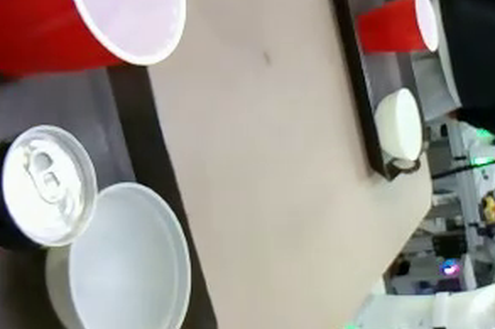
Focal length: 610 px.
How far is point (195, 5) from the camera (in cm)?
58.6
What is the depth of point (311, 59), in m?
0.801
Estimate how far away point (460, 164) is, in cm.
256.5
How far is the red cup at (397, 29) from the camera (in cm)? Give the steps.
Actual span ≈ 8.2 cm
Opposite edges: (392, 0), (401, 51)
Span in the image = √((401 − 392)² + (51 − 0)²) = 52 px
Depth = focal length × actual span ÷ span in the image = 610 × 8.2 ÷ 52 = 96.2 cm
